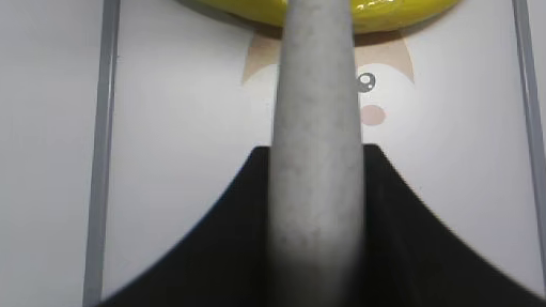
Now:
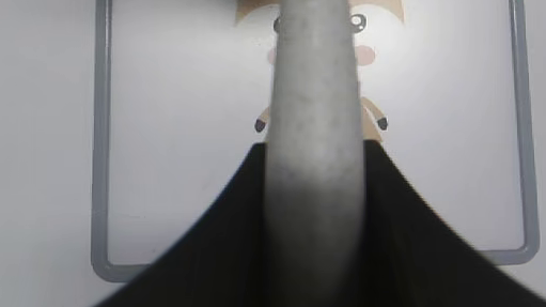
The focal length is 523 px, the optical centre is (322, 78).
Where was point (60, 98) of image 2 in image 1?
[53, 156]
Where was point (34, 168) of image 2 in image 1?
[20, 231]
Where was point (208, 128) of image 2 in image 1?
[208, 189]
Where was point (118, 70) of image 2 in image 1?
[116, 126]
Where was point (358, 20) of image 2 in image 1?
[367, 79]
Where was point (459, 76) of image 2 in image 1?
[471, 137]
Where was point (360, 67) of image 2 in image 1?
[368, 126]
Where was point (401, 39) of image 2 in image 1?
[409, 97]
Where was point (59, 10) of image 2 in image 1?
[59, 64]
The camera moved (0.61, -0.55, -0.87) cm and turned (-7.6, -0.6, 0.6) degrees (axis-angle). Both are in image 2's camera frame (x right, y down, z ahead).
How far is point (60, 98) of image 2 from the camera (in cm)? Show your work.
Same point in image 1: (53, 156)
Lens distortion: small
Without the rotation = (53, 156) rotated by (7.6, 0.6, -0.6) degrees = (63, 89)
Shift in y = 89 - 98 = -9 px, too small to triangulate
Estimated depth ≈ 27.3 cm
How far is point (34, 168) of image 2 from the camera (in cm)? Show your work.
Same point in image 1: (20, 231)
Lens distortion: small
Without the rotation = (20, 231) rotated by (7.6, 0.6, -0.6) degrees = (37, 160)
Shift in y = 160 - 168 = -8 px, too small to triangulate
Estimated depth ≈ 27.0 cm
